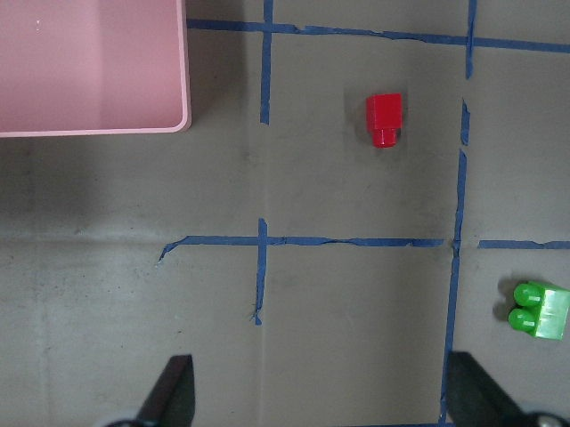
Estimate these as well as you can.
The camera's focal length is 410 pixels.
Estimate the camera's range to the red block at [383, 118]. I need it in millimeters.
448 mm
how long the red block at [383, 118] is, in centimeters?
5.8 cm
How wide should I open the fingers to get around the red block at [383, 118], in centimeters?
3.8 cm
